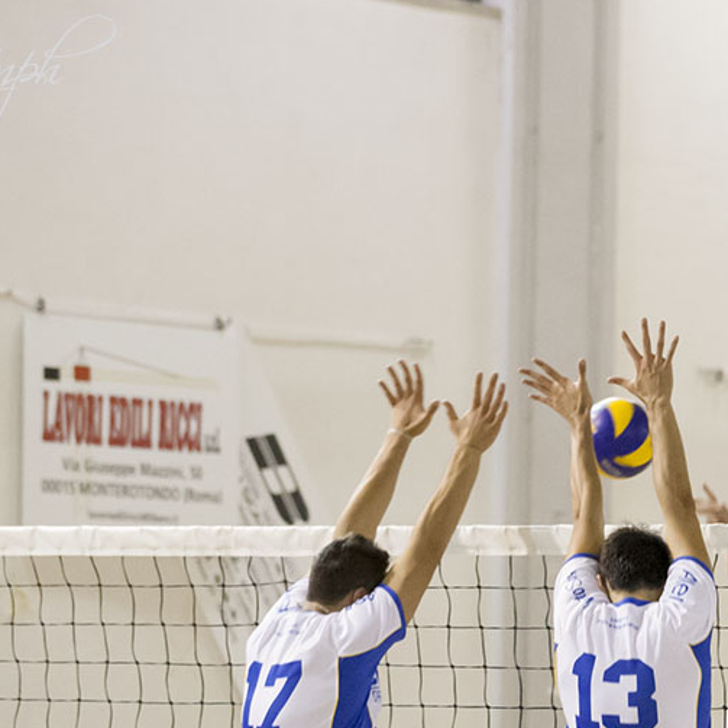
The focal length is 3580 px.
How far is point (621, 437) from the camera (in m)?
11.891
